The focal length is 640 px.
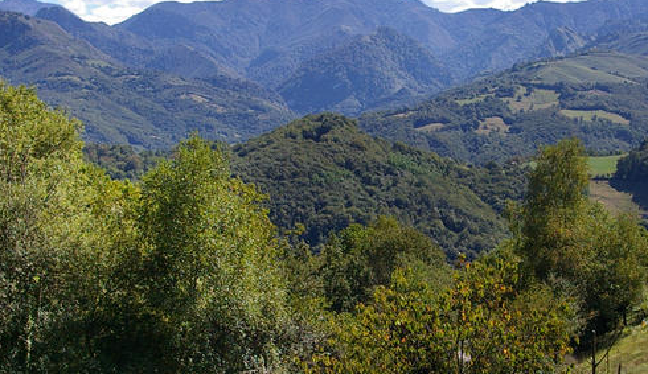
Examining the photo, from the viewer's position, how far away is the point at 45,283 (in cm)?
2343

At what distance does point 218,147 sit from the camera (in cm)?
2540

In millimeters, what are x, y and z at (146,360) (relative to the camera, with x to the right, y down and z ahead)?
(-5991, 5885, 21913)

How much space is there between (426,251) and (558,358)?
197 ft

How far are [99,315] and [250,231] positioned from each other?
6.33 metres

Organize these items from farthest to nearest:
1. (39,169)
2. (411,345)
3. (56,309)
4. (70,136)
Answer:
(70,136) → (39,169) → (56,309) → (411,345)

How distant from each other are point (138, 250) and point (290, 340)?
6.47m

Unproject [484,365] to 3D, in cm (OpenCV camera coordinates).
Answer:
(254, 282, 1004)

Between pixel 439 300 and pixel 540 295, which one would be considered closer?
pixel 439 300

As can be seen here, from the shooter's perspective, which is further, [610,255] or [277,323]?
[610,255]

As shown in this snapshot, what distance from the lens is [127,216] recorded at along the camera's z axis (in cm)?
2527

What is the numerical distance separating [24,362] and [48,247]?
4.04 metres

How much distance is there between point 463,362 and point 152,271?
51.1 ft

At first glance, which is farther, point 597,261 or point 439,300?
point 597,261

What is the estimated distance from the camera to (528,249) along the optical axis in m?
46.4

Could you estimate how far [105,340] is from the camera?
2282 centimetres

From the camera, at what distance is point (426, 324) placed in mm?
10362

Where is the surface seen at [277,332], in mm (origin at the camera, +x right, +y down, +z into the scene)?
(-1704, 5392, 23752)

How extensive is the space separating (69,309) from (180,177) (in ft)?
19.6

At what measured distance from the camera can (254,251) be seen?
25.6 meters

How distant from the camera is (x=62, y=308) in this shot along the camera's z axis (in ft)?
74.5

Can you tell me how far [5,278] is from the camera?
22.4 meters

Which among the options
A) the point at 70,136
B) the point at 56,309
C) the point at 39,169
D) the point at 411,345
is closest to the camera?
the point at 411,345
